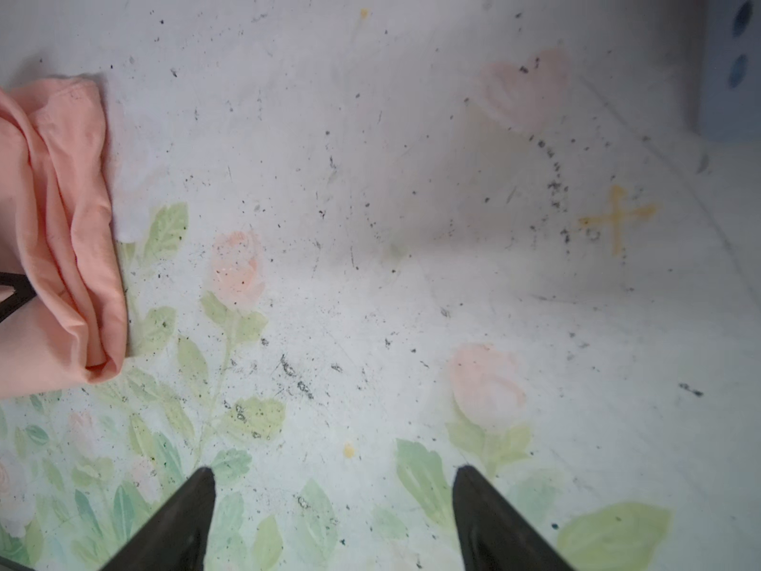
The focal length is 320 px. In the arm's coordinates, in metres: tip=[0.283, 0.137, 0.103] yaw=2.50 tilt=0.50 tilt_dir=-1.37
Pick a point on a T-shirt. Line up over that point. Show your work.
T-shirt: pixel (10, 198)
Where the gripper would land: (394, 374)
Gap right in the image ≈ -0.304 m
Gap up in the image ≈ 0.105 m
Image right, in the arm's axes = (cos(yaw), sin(yaw)) = (cos(2.50), sin(2.50)) = (-0.801, 0.598)
Image up, in the arm's axes = (-sin(yaw), cos(yaw)) = (-0.598, -0.801)
Move = gap right × image right + gap up × image up = -0.304 × (-0.801, 0.598) + 0.105 × (-0.598, -0.801) = (0.181, -0.266) m
Goal = tip + move = (0.283, 0.137) + (0.181, -0.266) = (0.464, -0.129) m
Length of the move = √(0.181² + (-0.266)²) = 0.322 m
Lined up to begin with (within 0.02 m)? 0.322 ≥ 0.02, so no
